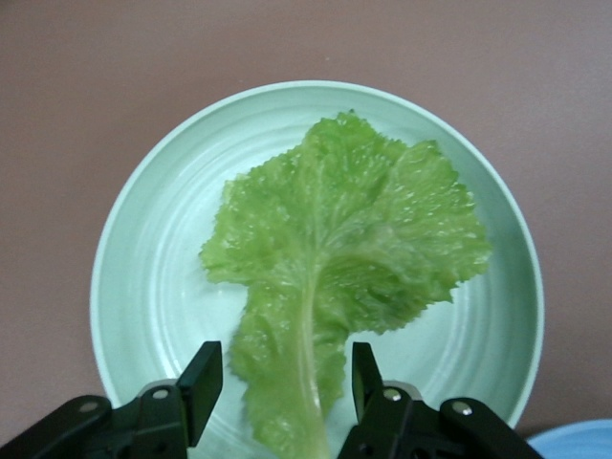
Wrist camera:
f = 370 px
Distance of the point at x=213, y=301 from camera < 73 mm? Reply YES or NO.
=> NO
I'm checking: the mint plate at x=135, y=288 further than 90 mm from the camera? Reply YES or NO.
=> YES
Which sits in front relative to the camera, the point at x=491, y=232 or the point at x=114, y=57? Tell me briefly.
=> Pretty sure it's the point at x=491, y=232.
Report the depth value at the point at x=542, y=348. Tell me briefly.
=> Approximately 186 mm.
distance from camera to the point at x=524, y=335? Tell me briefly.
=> 165 mm from the camera.
